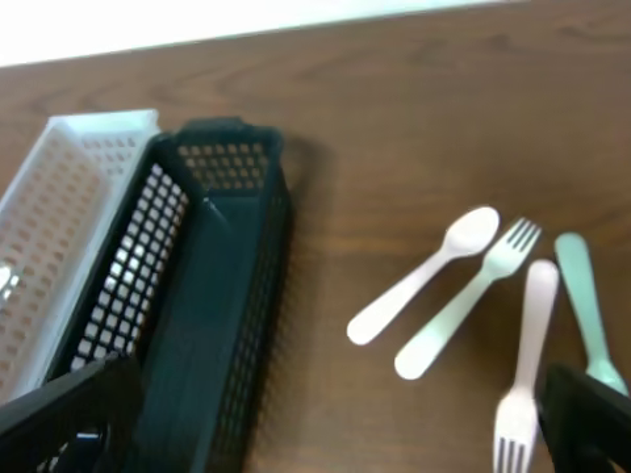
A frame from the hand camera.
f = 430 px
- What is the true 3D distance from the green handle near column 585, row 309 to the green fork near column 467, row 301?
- From the green handle near column 585, row 309 to the green fork near column 467, row 301 it is 3.3 inches.
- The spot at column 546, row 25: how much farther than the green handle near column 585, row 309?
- The camera's distance to the spot at column 546, row 25 is greater than its distance to the green handle near column 585, row 309 by 6.4 inches.
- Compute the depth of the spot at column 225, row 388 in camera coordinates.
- In camera coordinates, the spot at column 225, row 388 has a depth of 10.4 inches.
